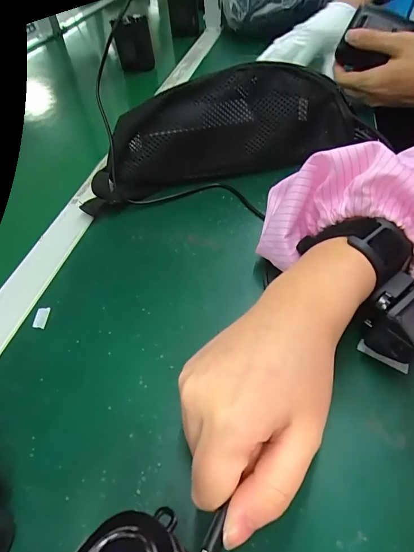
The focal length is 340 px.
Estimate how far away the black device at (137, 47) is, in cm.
63.0
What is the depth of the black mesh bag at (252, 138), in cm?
37.3
